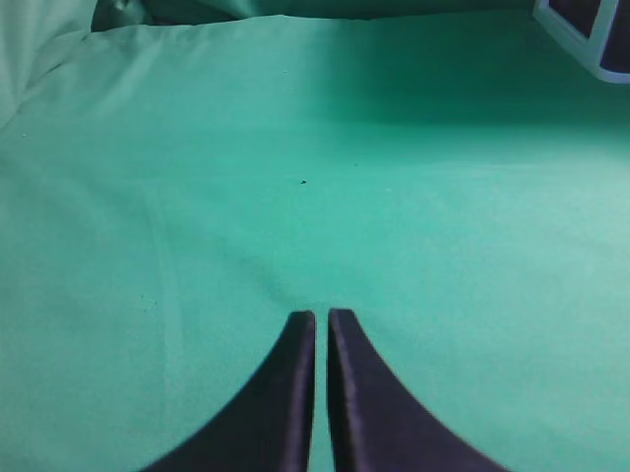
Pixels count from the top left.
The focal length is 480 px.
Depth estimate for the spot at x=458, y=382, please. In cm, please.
Around 24.4 centimetres
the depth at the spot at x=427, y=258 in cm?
Around 31.2 centimetres
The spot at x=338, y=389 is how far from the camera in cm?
Around 8.6 centimetres
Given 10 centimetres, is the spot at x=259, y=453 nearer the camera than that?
Yep
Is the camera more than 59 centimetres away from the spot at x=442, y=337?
Nope
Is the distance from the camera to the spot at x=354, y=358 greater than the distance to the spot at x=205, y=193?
Nope
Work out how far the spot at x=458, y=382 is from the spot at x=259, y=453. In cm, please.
Around 20.3 centimetres
